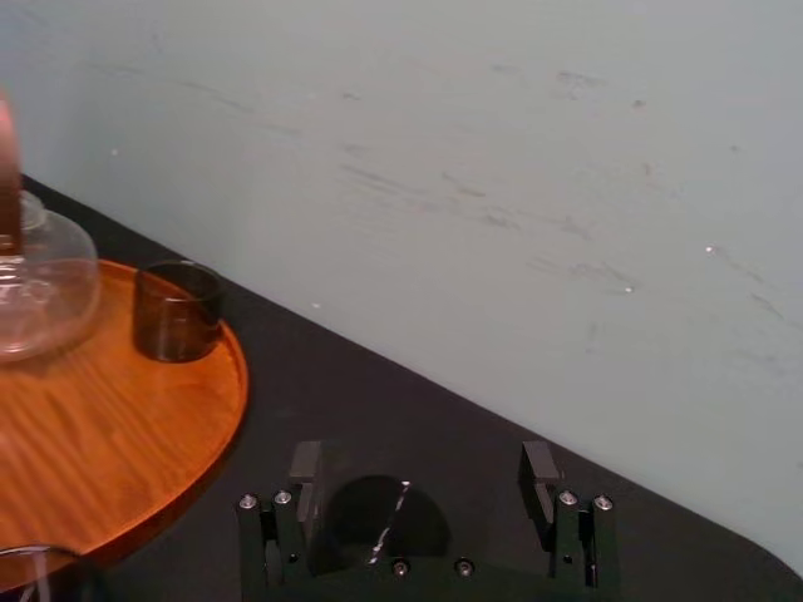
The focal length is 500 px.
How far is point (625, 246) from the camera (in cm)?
39.2
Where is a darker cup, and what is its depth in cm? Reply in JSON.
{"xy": [185, 287], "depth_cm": 41.2}
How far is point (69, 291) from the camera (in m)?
0.34
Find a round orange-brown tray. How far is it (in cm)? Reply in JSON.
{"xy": [116, 435], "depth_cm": 31.2}
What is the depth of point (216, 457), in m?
0.30
